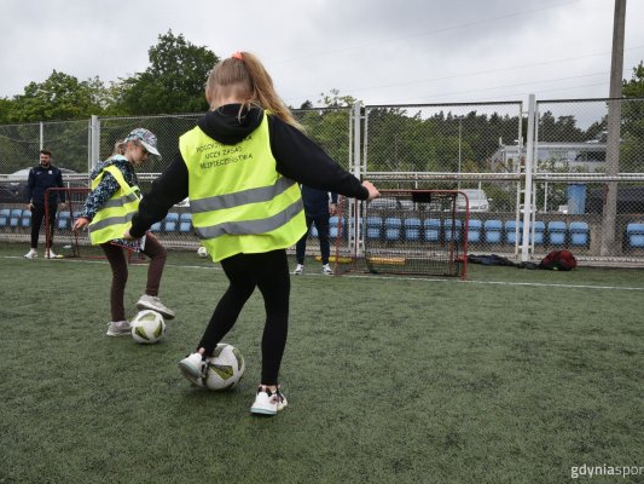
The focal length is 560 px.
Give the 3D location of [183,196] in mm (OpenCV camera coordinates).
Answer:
(-742, -242, 3007)

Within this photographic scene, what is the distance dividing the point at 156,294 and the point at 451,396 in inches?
116

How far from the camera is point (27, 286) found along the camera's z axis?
7093 mm

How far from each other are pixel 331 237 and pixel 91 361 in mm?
7636

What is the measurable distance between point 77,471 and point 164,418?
62 cm

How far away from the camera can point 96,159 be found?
12647mm

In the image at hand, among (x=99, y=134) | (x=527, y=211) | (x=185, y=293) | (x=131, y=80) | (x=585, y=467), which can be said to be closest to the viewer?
(x=585, y=467)

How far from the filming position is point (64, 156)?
13.1 meters

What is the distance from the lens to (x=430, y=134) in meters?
10.4

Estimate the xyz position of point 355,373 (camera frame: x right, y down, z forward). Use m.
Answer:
(0.22, 0.86, 3.69)

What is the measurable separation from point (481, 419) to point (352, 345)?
157cm

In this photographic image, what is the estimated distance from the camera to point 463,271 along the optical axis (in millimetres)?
8443

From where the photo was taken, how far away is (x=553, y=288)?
292 inches

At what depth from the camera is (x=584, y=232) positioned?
10.4m

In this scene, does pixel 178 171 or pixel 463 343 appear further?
pixel 463 343

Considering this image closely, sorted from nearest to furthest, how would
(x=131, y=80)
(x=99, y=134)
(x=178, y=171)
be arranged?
(x=178, y=171)
(x=99, y=134)
(x=131, y=80)

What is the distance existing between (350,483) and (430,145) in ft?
29.0

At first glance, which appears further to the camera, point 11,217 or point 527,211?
point 11,217

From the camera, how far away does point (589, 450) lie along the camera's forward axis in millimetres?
2568

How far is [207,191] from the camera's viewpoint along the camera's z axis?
115 inches

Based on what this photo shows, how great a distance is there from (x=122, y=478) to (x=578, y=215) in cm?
997

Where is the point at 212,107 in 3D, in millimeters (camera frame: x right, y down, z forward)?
(-593, -727, 3039)

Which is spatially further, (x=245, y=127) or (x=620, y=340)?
(x=620, y=340)
